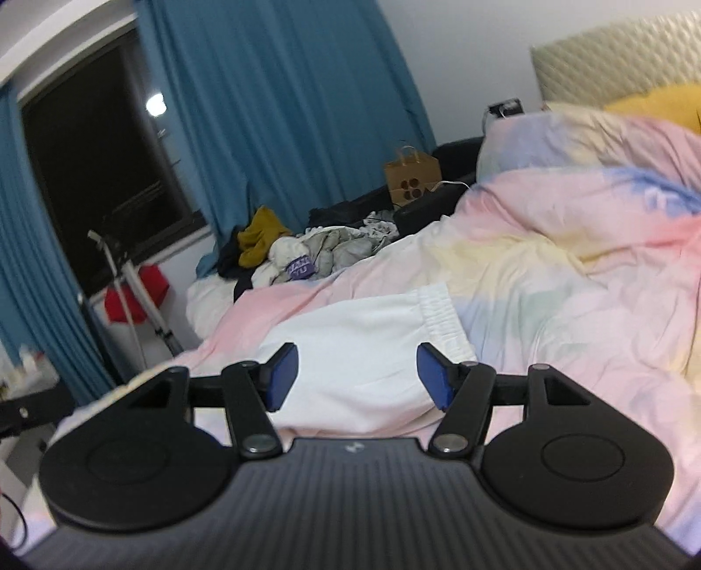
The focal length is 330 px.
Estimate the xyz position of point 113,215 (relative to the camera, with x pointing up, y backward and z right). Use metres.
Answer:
(0.370, -1.477, -1.415)

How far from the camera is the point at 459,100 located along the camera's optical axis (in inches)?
61.97

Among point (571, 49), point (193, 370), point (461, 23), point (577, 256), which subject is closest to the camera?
point (577, 256)

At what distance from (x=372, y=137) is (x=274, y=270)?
1.020 m

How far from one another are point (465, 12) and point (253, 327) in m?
1.730

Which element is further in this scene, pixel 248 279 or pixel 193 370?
pixel 248 279

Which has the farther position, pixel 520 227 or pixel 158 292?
pixel 158 292

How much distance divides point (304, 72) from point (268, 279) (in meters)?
1.191

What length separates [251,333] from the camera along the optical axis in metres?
0.611

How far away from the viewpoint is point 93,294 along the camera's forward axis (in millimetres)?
1447

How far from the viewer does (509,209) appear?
0.652 m

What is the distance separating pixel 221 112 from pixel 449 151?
3.937 feet

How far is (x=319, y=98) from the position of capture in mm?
1580

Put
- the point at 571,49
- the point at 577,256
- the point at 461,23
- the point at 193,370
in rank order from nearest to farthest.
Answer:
1. the point at 577,256
2. the point at 193,370
3. the point at 571,49
4. the point at 461,23

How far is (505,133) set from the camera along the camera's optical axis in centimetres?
84.7

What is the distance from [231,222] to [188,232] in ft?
1.130

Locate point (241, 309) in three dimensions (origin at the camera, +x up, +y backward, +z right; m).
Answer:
(-0.068, -0.684, -0.255)

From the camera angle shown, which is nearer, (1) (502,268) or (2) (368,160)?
(1) (502,268)

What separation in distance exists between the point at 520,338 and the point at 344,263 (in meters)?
0.890

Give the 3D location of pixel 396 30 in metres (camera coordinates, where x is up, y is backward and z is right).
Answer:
(1.564, -1.600, 0.248)

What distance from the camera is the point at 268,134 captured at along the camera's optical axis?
1536 mm

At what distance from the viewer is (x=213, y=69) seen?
134.3 cm

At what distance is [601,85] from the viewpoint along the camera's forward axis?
77.9 centimetres
